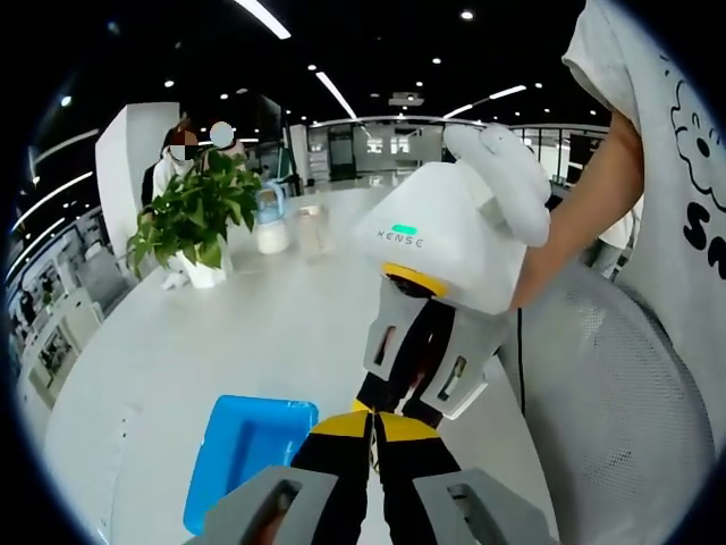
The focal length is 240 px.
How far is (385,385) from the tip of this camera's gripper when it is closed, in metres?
0.03

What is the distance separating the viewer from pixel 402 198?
8.5cm

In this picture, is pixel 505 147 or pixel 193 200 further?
pixel 193 200

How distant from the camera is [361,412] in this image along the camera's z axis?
10.7cm

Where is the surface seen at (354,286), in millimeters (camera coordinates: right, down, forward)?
(-43, -12, 479)

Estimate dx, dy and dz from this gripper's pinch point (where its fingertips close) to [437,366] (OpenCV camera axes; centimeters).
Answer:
(3.2, -1.6, 1.5)

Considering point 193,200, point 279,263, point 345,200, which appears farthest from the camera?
point 345,200

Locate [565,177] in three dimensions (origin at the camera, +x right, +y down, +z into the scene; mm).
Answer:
(3827, -2321, 3249)

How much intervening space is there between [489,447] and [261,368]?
0.32 metres

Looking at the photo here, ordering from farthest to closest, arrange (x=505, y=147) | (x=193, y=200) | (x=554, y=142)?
1. (x=554, y=142)
2. (x=193, y=200)
3. (x=505, y=147)

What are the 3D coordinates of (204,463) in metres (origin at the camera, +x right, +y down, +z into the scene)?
(-0.172, 0.172, 0.146)

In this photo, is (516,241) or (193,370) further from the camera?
(193,370)

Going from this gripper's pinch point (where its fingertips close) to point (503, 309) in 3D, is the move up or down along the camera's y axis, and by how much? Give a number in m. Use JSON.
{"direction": "up", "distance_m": 0.051}

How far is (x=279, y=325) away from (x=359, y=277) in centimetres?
19.7

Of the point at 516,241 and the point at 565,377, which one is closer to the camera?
the point at 516,241

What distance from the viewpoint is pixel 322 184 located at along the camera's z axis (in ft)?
15.99

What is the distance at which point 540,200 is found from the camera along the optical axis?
6.8 centimetres

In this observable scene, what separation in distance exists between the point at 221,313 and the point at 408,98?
537.8 cm

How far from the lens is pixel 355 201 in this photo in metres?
1.13

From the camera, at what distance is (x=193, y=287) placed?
1.772 feet

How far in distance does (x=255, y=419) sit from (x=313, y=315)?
0.22 meters

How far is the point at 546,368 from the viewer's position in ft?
0.76

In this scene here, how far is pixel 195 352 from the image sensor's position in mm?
337

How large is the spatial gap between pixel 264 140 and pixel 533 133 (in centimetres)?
569.2

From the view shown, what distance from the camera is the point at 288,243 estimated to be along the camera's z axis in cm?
67.2

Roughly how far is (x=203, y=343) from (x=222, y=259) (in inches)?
10.45

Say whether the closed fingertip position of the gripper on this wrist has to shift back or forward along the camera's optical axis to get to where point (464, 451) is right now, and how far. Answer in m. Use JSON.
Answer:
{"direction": "forward", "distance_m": 0.086}
